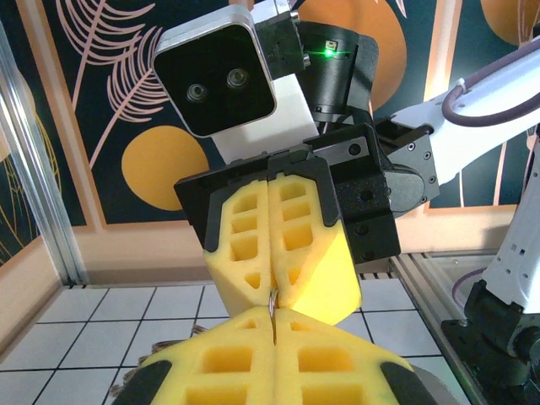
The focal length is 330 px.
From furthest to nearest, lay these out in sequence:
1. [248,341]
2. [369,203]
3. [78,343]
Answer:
[78,343] → [369,203] → [248,341]

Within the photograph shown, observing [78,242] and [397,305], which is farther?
[78,242]

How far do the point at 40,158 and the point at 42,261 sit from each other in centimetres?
21.5

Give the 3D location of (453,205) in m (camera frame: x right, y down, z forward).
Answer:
(0.398, 0.002, 0.712)

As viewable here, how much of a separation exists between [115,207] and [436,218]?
0.695m

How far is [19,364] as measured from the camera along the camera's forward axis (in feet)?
1.736

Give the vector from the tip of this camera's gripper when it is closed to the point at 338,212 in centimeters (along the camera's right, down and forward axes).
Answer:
(2.3, -3.1, 2.3)

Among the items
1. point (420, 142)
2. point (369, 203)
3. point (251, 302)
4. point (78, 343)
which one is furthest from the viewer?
point (78, 343)

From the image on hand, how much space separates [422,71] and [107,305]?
74.0 cm

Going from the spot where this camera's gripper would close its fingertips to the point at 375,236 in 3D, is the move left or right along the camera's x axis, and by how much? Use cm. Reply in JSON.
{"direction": "right", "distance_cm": 5.3}

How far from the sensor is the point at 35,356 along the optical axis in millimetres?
540

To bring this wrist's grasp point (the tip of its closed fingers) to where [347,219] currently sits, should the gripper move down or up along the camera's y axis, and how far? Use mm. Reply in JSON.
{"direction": "up", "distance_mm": 26}

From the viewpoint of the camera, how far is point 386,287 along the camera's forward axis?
0.660m

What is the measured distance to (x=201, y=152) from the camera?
663 millimetres

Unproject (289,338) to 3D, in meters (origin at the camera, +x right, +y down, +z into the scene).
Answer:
(0.005, 0.030, 0.073)

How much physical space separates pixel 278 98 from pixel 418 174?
0.451 feet

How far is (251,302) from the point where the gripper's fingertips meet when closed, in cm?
1.0

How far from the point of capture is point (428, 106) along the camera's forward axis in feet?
0.935

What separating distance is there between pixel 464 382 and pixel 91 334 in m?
0.596

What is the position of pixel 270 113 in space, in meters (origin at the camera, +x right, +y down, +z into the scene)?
(0.001, -0.042, 0.155)

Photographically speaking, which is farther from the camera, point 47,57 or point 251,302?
point 47,57

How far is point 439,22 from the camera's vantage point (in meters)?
0.569

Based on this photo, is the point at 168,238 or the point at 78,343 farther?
the point at 168,238

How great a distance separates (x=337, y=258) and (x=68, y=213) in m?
0.755

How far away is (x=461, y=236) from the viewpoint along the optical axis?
2.443 ft

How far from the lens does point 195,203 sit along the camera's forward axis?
0.554ft

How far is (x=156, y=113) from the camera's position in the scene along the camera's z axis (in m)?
0.629
